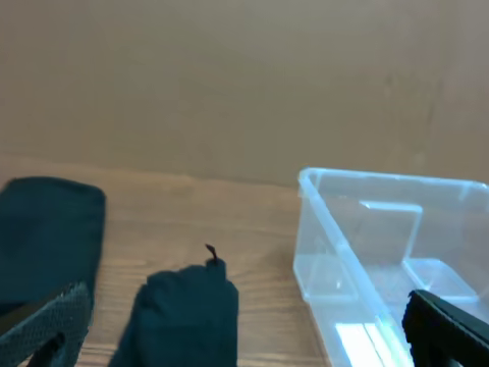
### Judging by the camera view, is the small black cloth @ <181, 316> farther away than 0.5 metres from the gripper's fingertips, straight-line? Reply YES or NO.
NO

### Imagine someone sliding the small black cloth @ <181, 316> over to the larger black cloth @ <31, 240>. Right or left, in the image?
left

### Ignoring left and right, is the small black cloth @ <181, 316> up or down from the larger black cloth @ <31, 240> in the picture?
down

